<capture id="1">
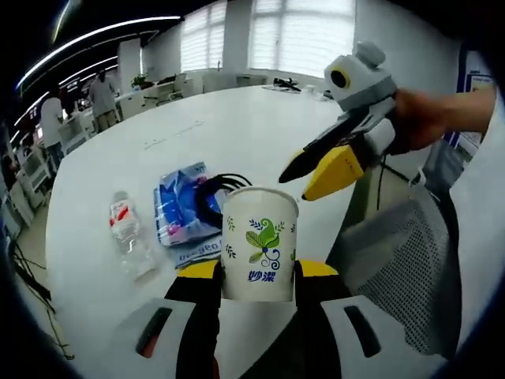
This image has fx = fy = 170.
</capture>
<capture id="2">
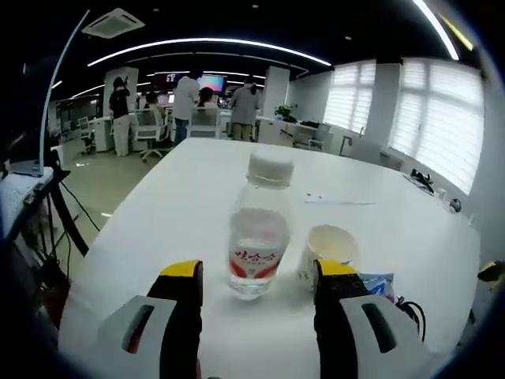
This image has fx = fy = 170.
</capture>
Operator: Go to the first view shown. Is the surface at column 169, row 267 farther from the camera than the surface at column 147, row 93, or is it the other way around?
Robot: surface at column 147, row 93
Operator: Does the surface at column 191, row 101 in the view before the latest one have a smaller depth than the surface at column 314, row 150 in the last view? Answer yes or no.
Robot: yes
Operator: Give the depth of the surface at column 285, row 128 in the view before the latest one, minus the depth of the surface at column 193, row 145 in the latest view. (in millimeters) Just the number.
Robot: -153
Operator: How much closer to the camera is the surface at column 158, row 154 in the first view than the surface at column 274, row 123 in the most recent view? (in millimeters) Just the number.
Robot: 2696
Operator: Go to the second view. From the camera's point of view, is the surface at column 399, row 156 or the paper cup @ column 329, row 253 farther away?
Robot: surface at column 399, row 156
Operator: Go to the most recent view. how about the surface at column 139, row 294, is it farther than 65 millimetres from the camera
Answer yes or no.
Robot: yes
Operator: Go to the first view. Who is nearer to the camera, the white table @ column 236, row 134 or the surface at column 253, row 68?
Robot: white table @ column 236, row 134
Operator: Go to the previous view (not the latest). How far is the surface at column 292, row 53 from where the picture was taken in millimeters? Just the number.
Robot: 1919
